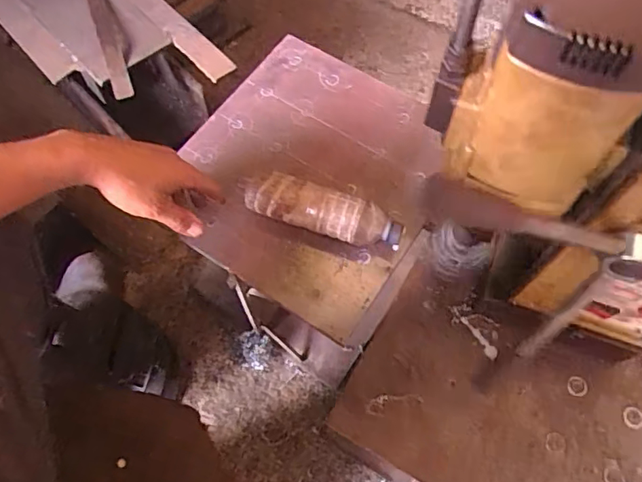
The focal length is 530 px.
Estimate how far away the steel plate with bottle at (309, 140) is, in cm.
79.4
